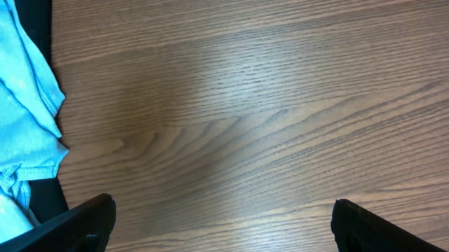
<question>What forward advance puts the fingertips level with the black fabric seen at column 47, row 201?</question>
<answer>114 mm.</answer>
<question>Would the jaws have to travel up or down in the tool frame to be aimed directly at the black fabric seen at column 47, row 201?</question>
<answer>Down.</answer>
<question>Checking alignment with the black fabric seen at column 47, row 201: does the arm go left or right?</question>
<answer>Left.</answer>
